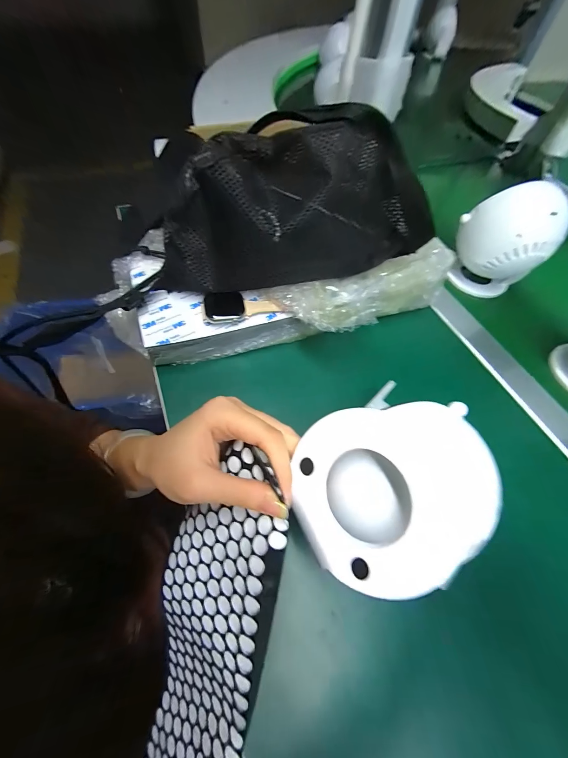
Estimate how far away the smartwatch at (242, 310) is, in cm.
30.0
